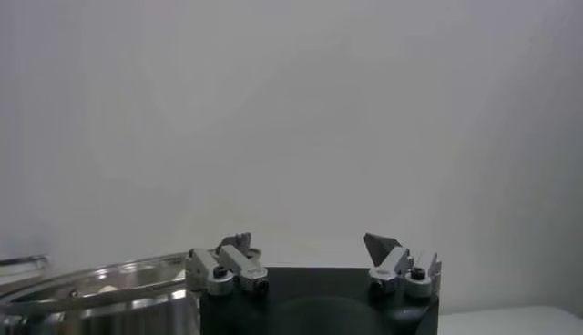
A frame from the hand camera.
- Which sits further from the lens, the point at (x=521, y=163) or the point at (x=139, y=143)?
= point at (x=139, y=143)
- Which is nearest the camera out of the point at (x=291, y=240) and the point at (x=34, y=247)?
= point at (x=291, y=240)
- I'd like the distance from the camera to the point at (x=127, y=35). (in centimeters) No need to be exact. Leave out the unit.
= 86
